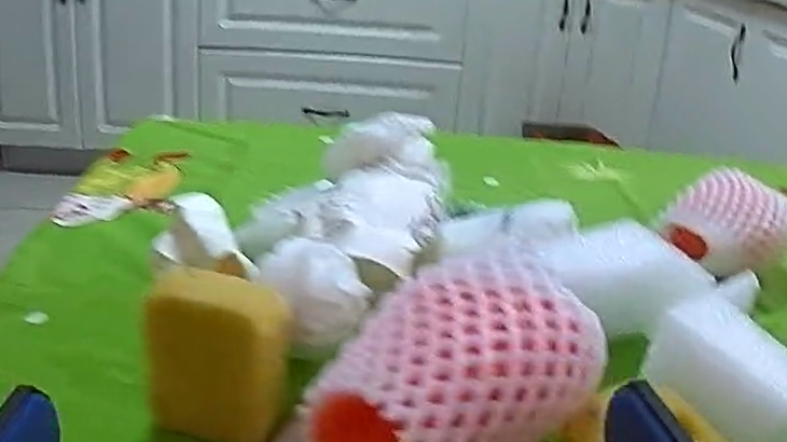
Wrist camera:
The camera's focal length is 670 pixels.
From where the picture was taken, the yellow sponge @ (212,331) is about 227 mm away.
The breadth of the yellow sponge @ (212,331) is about 53 mm.
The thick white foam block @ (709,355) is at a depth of 229 mm.
